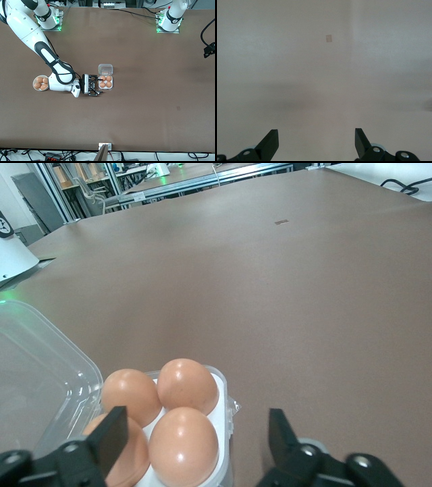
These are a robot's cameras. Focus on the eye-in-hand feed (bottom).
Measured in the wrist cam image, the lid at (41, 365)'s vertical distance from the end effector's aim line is 1.0 inches up.
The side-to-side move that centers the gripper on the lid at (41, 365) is 4.8 inches left.
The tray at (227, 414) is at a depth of 7.0 inches.
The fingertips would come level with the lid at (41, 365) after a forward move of 1.4 inches.
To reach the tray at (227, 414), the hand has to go right.
